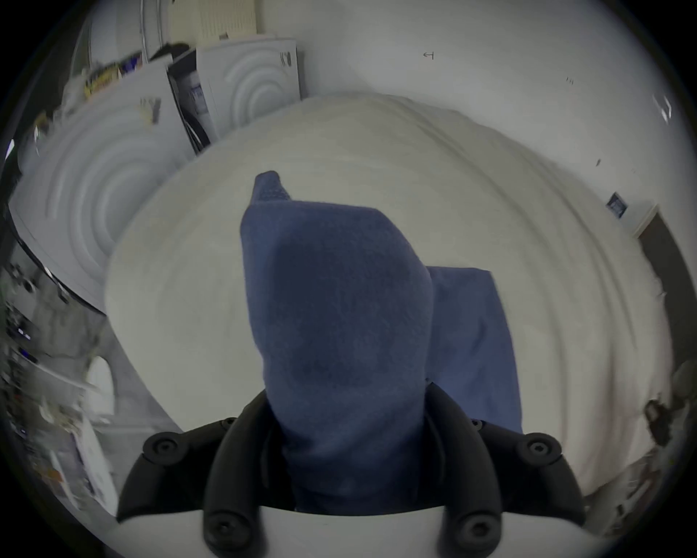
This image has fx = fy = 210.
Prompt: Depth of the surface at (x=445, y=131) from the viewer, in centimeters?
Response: 44.2 cm

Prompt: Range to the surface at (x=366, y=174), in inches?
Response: 11.9 in

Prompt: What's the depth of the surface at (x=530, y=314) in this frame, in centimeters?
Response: 18.0 cm

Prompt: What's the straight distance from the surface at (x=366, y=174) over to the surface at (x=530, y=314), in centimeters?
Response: 30.4 cm

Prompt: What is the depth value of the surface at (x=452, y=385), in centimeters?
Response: 15.3 cm

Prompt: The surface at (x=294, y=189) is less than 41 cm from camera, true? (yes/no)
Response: Yes

